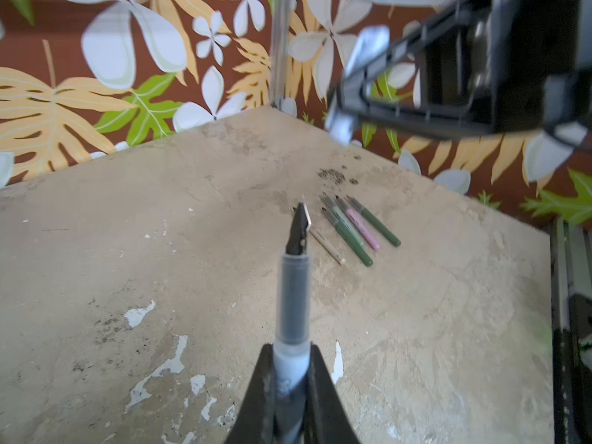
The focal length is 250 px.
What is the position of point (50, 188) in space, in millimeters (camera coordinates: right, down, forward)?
(-386, -50, 378)

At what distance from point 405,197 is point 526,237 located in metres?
0.209

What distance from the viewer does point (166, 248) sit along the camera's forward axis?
0.329 meters

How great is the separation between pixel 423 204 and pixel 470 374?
0.917 ft

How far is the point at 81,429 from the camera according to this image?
0.647 feet

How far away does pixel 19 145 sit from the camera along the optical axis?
1.270ft

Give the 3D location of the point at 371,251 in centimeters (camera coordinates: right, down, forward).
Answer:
(11.2, 4.1, 37.4)

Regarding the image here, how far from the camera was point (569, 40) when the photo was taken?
0.104 m

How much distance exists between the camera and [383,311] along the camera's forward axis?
0.308 meters

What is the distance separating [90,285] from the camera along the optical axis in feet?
0.917

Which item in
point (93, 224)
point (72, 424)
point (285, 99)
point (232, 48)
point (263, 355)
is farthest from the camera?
point (285, 99)

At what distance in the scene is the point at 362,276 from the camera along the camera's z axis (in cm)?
34.0

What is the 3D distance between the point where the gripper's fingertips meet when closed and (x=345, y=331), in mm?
208

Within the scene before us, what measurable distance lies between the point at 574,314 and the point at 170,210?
1.883 ft

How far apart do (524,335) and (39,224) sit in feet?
2.102

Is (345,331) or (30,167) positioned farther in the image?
(30,167)

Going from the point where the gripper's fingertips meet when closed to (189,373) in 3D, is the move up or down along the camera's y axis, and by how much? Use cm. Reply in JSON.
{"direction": "down", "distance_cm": 8.4}

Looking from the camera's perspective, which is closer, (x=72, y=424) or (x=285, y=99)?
(x=72, y=424)

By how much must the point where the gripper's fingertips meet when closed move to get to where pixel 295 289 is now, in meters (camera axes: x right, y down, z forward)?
(0.003, -0.032, -0.023)

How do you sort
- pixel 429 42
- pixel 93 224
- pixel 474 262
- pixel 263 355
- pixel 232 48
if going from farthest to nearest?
pixel 232 48 > pixel 474 262 > pixel 93 224 > pixel 429 42 > pixel 263 355

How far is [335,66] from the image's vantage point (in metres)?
0.635

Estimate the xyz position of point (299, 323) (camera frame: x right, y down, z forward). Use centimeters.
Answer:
(0.1, 2.8, 7.4)

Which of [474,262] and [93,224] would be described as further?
[474,262]

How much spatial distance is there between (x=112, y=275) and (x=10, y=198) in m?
0.229

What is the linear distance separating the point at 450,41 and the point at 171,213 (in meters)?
0.373

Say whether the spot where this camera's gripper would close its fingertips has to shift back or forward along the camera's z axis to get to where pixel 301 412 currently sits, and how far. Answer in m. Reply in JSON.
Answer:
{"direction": "back", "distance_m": 0.018}

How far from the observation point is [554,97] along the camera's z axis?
0.106m
